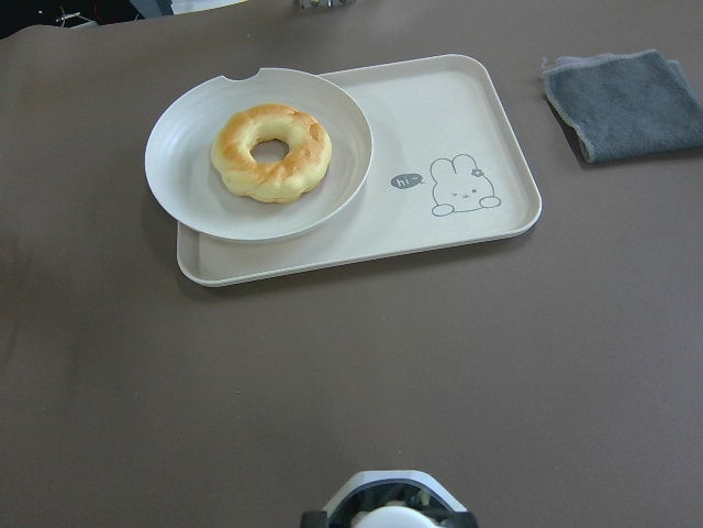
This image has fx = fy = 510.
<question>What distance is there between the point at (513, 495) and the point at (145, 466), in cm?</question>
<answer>25.0 centimeters</answer>
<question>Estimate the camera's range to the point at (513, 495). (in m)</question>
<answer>0.330 meters</answer>
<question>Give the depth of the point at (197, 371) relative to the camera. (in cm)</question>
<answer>38.7 centimeters</answer>
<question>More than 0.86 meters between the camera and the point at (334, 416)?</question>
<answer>nope</answer>
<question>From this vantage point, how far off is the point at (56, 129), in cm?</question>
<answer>52.5 centimeters</answer>
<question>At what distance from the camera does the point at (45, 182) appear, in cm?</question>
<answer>49.0 centimeters</answer>
